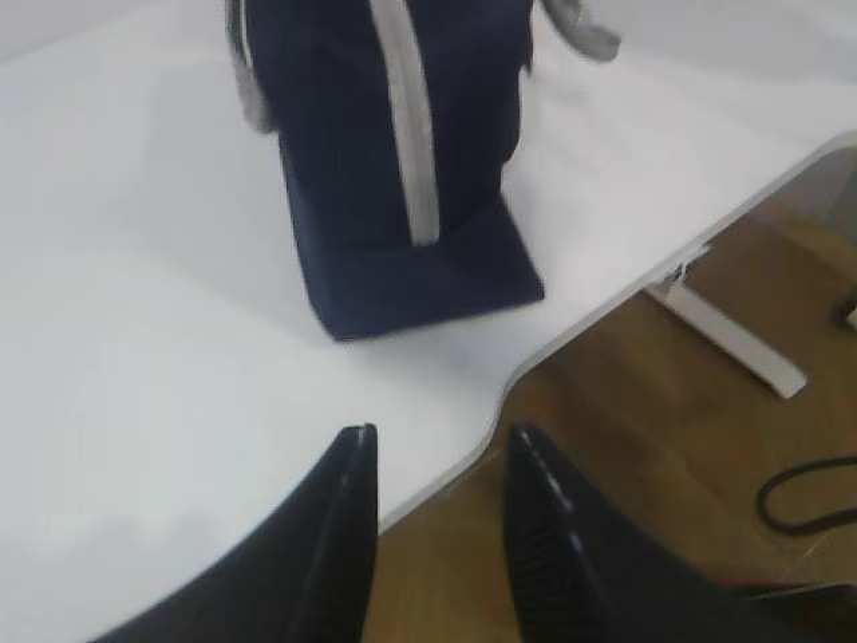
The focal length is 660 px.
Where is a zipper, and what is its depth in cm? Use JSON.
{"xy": [394, 26], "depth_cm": 26.0}
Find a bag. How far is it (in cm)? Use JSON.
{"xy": [391, 101], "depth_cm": 26.9}
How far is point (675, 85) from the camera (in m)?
0.54
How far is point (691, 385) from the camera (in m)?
1.19
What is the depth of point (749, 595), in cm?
96.0
